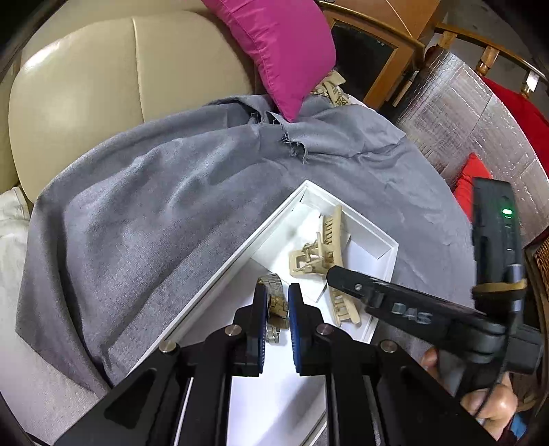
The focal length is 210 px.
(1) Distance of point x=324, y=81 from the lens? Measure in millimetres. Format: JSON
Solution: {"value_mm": 443}
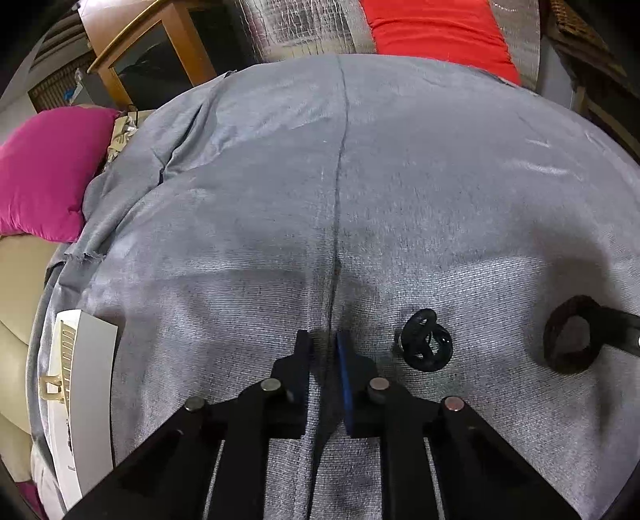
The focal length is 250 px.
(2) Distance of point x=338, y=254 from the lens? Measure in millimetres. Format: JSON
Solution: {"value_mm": 158}
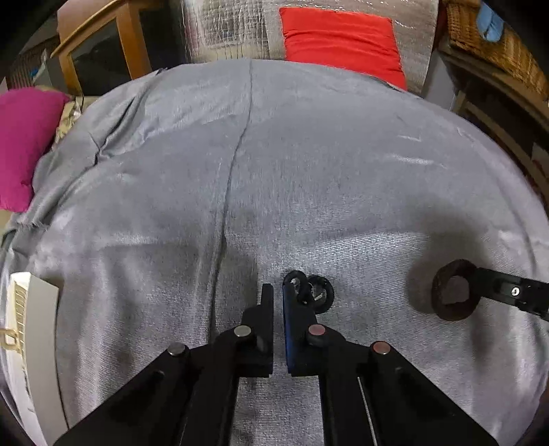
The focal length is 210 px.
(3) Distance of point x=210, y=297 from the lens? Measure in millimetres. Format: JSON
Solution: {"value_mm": 135}
